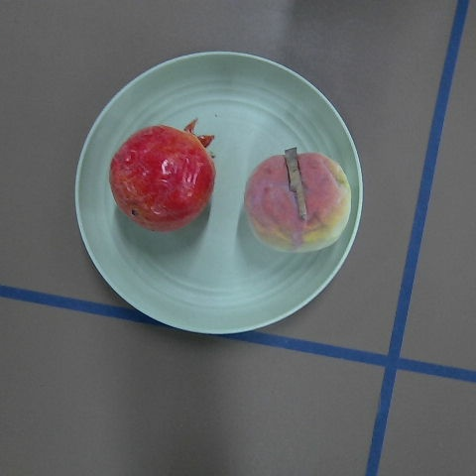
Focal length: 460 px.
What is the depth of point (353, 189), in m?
0.374
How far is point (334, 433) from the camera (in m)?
0.394
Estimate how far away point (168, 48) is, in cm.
39.9
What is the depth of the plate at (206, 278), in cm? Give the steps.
True size ≈ 23.0 cm
Edges: (75, 192), (362, 192)
Size in the image = 362 − 75 = 287 px
Depth = focal length × true size / size in the image = 460 × 23.0 / 287 = 36.9 cm
